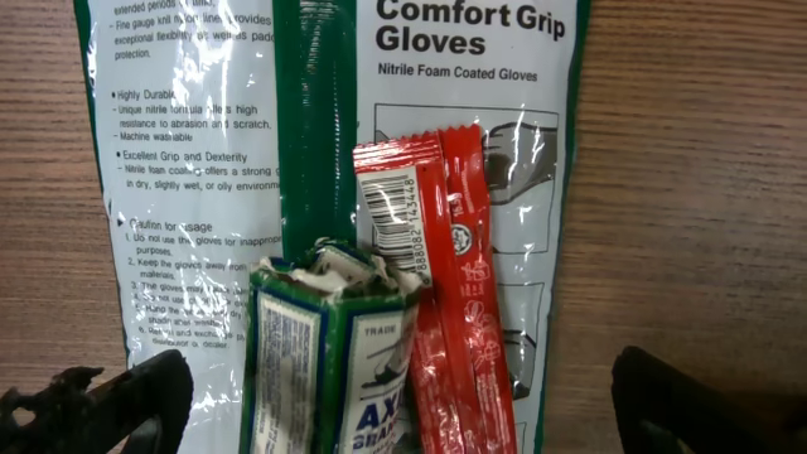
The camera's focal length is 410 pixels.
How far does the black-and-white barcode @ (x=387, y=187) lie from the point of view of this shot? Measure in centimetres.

10.7 cm

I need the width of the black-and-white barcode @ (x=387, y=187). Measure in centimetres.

1.3 cm

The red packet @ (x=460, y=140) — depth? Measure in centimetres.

10.7 cm

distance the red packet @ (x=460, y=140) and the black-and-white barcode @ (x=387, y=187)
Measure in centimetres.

2.3 cm

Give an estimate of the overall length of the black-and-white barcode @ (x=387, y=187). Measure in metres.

0.026 m

